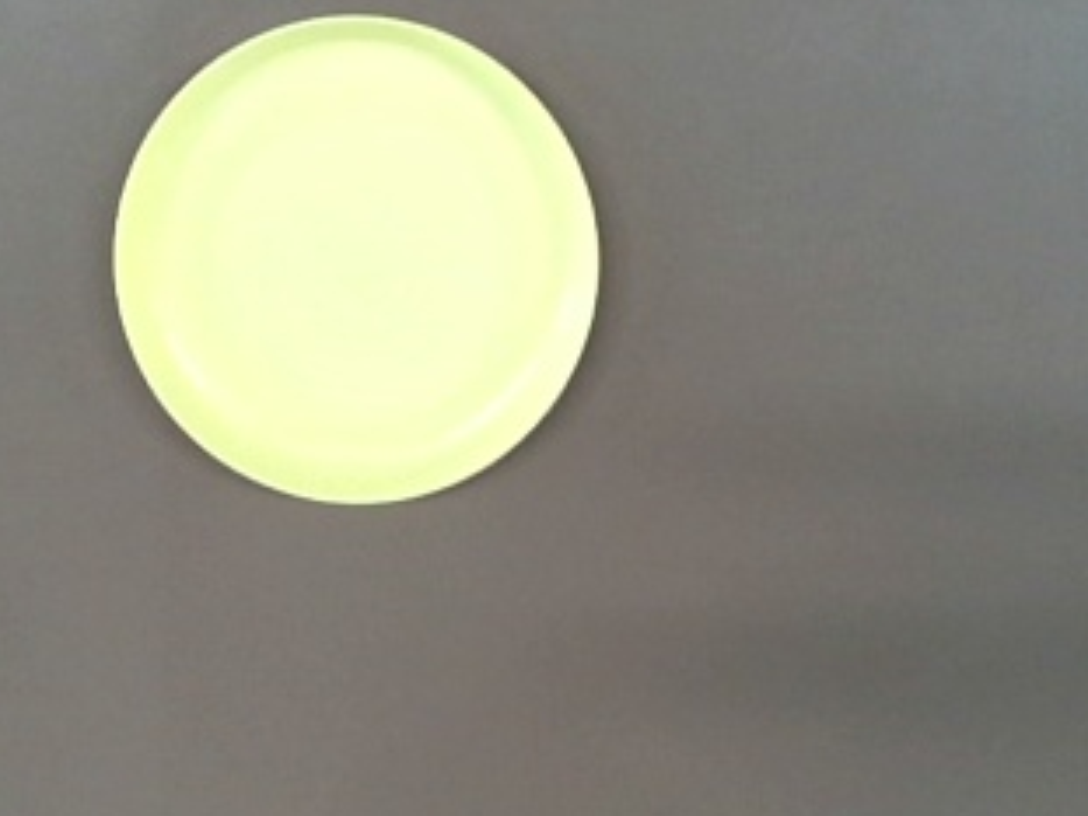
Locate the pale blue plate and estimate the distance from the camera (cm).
no pale blue plate visible
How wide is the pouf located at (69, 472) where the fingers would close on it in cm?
not in the image
